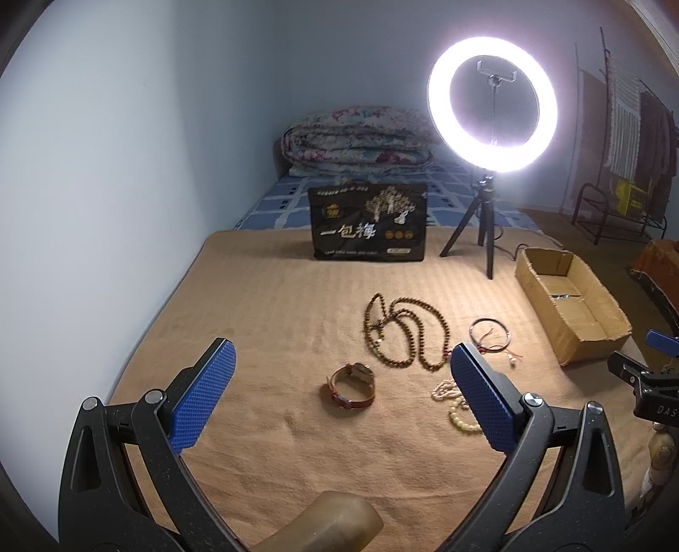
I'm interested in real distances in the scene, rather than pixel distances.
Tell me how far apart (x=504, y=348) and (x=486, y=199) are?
292mm

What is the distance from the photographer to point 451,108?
36.8cm

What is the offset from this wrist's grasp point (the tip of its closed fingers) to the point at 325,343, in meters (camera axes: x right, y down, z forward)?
(-0.021, 0.074, 0.239)

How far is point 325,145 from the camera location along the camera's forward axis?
1104 mm

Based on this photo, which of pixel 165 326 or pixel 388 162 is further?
pixel 388 162

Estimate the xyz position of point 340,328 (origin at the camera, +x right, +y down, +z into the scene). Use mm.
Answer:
(0, 93, 392)

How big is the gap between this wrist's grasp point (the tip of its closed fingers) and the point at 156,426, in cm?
9.6

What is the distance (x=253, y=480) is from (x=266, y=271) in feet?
1.293

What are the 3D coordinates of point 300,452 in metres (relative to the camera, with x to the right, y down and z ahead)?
(-0.044, 0.204, 0.235)

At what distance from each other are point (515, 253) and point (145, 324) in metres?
0.832

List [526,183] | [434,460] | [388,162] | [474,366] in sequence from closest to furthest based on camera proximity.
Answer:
[474,366], [434,460], [388,162], [526,183]

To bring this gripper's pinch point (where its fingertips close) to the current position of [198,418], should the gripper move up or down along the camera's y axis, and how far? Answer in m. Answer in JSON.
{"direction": "down", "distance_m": 0.018}

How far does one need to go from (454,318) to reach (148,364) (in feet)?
1.664

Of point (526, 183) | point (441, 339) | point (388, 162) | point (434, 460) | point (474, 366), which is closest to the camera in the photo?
point (474, 366)

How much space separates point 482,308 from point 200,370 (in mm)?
444

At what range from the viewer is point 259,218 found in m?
0.806

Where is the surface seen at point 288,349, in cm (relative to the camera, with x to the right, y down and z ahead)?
(-7.4, 11.8, 36.1)

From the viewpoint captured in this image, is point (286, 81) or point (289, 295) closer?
point (289, 295)

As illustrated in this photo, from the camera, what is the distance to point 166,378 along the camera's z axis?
0.993ft

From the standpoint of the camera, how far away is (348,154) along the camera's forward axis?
1.130 metres

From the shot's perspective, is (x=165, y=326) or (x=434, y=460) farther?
(x=165, y=326)

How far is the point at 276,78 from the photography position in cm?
101.6

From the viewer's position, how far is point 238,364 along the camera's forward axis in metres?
0.335

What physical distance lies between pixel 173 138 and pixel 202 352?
0.452m

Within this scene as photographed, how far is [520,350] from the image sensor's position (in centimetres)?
31.8

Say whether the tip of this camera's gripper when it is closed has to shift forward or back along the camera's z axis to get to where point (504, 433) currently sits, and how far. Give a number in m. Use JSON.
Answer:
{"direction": "back", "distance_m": 0.073}

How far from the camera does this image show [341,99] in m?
1.345
